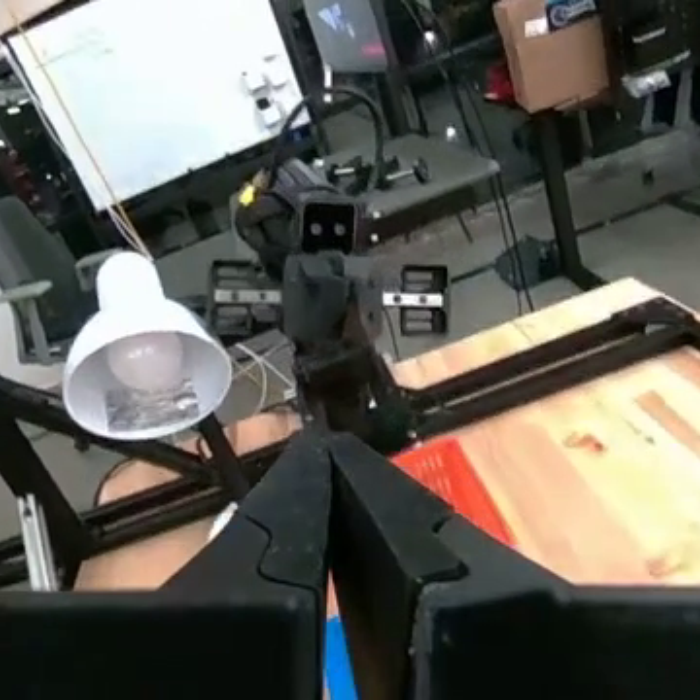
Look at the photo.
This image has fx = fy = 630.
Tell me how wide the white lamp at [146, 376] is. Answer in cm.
12.1
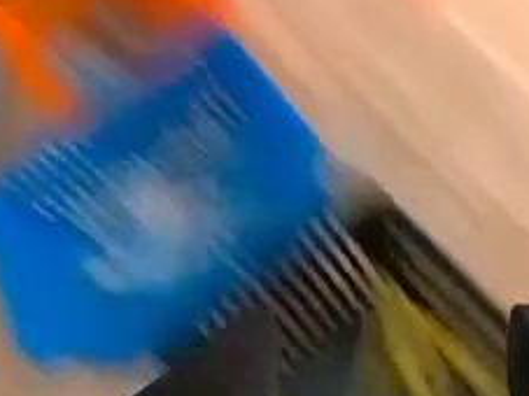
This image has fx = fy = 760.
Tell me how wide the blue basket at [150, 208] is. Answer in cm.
15.4
